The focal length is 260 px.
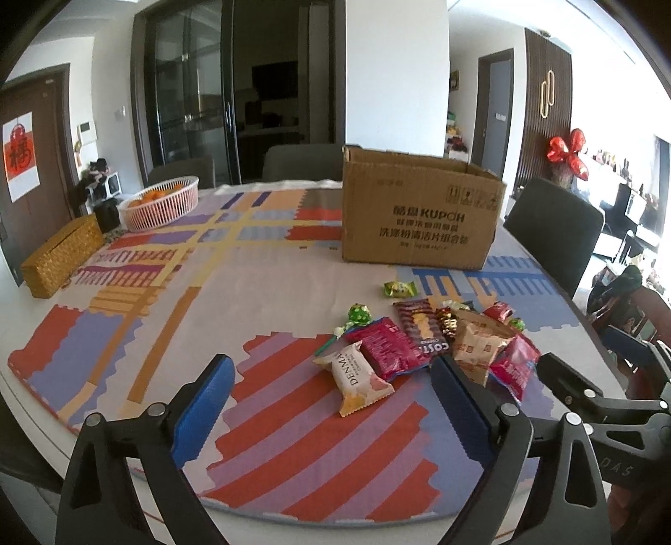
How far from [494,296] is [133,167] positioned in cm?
229.0

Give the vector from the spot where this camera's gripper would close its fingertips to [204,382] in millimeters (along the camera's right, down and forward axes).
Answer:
(-47, 1, -48)

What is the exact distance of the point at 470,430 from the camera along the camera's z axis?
68 mm

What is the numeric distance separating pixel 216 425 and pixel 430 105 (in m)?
1.63

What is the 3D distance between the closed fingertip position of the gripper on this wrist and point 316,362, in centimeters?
10.6

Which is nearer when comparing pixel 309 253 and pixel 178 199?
pixel 309 253

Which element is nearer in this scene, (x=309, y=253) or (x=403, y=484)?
(x=403, y=484)

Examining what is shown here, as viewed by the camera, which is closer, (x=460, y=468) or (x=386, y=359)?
(x=460, y=468)

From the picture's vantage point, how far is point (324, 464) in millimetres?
163

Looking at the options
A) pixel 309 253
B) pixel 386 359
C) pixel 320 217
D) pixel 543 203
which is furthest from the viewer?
pixel 543 203

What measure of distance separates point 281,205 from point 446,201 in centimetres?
40.6

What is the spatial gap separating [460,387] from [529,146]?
2828 millimetres

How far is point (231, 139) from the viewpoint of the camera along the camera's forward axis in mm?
1413

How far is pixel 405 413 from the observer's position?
0.649 feet

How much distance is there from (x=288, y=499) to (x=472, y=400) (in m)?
0.16

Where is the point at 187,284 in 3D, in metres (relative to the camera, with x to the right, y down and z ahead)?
(-0.217, -0.001, 0.344)

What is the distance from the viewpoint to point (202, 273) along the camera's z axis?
366 millimetres

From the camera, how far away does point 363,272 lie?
1.197ft

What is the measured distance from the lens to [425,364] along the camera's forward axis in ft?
0.74

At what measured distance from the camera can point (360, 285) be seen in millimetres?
341

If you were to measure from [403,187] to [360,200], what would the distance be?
0.06 m

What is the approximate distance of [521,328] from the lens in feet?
0.80

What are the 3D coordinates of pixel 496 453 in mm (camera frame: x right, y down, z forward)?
(45, 46, 48)

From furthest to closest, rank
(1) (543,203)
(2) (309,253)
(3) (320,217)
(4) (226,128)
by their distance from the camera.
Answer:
(4) (226,128) → (1) (543,203) → (3) (320,217) → (2) (309,253)

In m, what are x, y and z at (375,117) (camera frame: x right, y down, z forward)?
(0.239, -0.942, 1.214)

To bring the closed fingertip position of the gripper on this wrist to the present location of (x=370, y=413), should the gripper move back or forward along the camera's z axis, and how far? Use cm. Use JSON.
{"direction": "forward", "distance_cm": 7.0}

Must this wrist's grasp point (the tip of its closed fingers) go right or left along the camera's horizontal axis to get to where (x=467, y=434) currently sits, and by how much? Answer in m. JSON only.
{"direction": "right", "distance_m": 0.047}
